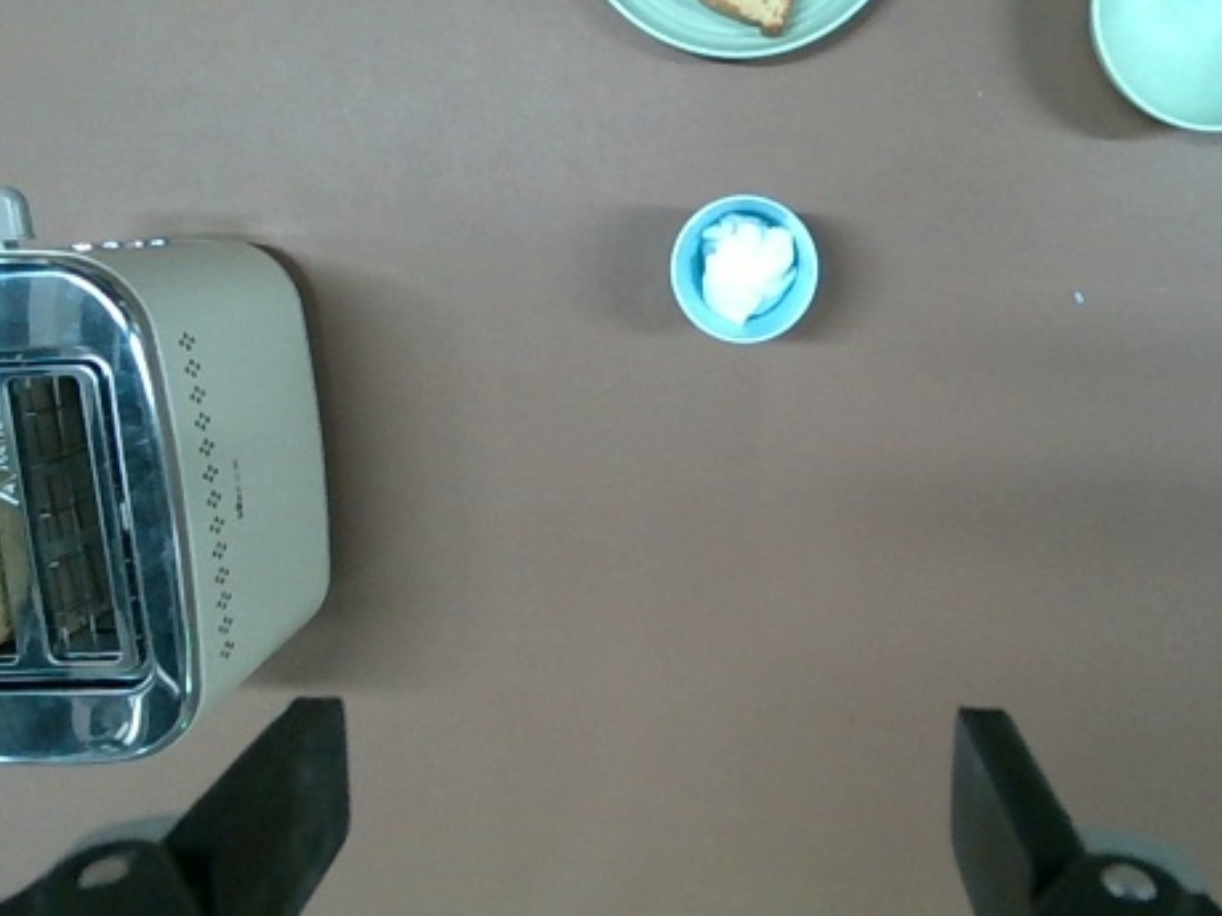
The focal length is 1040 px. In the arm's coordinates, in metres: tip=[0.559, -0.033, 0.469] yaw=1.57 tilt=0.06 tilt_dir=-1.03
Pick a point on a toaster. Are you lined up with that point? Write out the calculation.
Toaster: at (131, 376)
Spot straight below the gripper: (741, 381)
Offset right in the picture ≈ -0.276 m
Offset up in the picture ≈ 0.028 m
Picture right, in the arm's axes = (cos(yaw), sin(yaw)) = (cos(1.57), sin(1.57)) = (0.001, 1.000)
Picture up, in the arm's axes = (-sin(yaw), cos(yaw)) = (-1.000, 0.001)
Move = offset right × picture right + offset up × picture up = -0.276 × (0.001, 1.000) + 0.028 × (-1.000, 0.001) = (-0.028, -0.276) m
Goal = tip + move = (0.559, -0.033) + (-0.028, -0.276) = (0.531, -0.309) m
Distance to move = √((-0.028)² + (-0.276)²) = 0.277 m
Lined up (within 0.02 m)? 0.277 ≥ 0.02, so no
